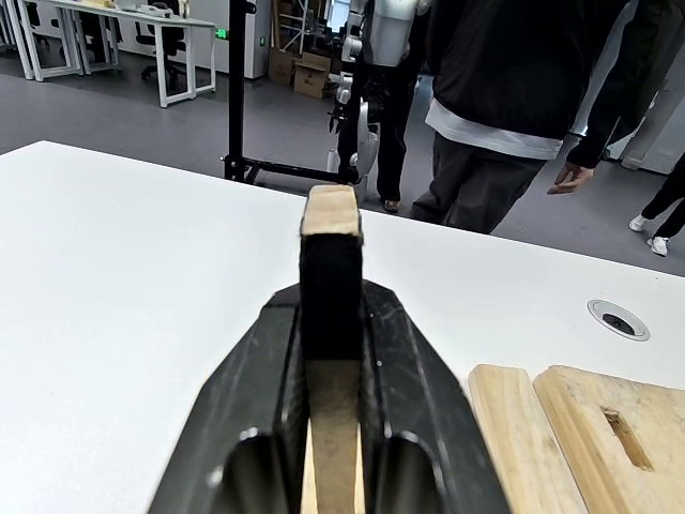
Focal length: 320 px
The wooden bar seen at (330,210) sits 6.9 cm from the camera.
From where the picture was taken, point (70,438) is about 15.9 cm away.
The vector from the wooden bar seen at (330,210) to the white table seen at (119,258) has a length of 27.0 cm.
Relative to the camera, the wider board seen at (583,429) sits at a depth of 19.1 cm.
Measured in 3D, the distance from the plain wooden slat seen at (514,429) to the wider board seen at (583,429) is 4.5 cm.
Between the plain wooden slat seen at (514,429) and point (277,369), the greater distance from the camera belongs to the plain wooden slat seen at (514,429).
The distance from point (277,369) to point (612,292) is 46.3 cm.
